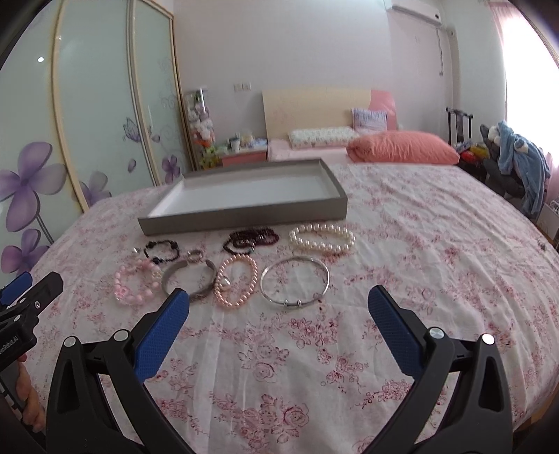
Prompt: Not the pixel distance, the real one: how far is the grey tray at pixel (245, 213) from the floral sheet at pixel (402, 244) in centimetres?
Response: The vector from the grey tray at pixel (245, 213) to the floral sheet at pixel (402, 244) has a length of 20.8 cm.

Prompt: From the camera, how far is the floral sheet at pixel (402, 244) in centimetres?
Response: The camera is separated from the floral sheet at pixel (402, 244) by 23.4 cm.

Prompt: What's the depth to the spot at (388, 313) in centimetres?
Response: In this image, the depth of the spot at (388, 313) is roughly 8.0 cm.

